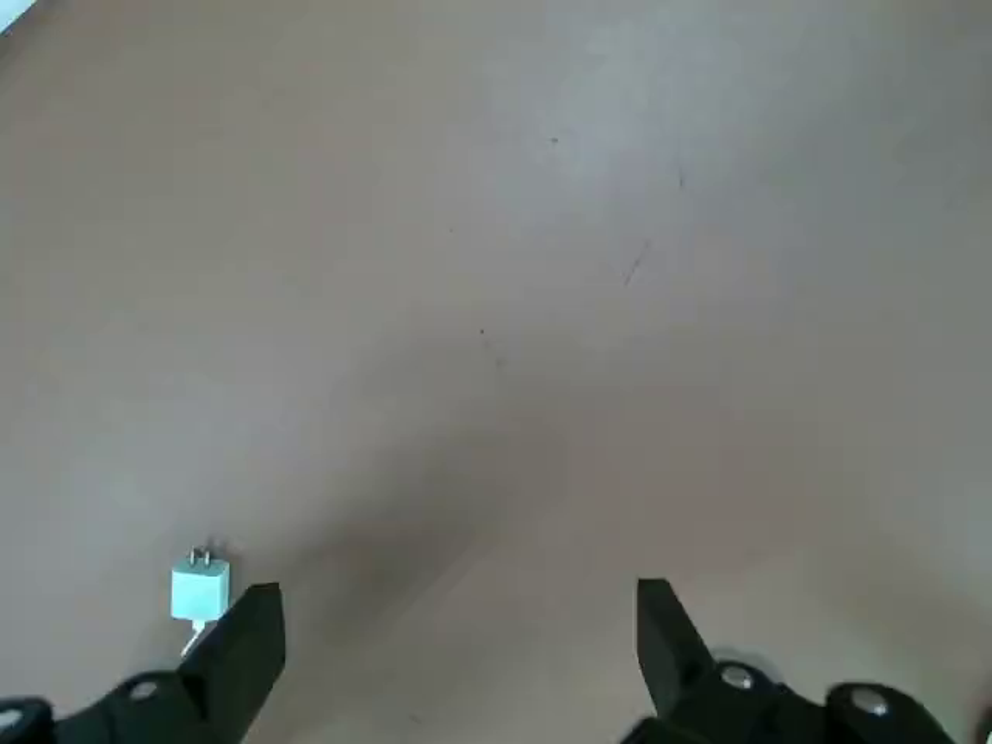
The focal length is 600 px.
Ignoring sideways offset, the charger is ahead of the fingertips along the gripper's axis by thirteen inches.
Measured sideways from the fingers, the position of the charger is nine inches to the left.
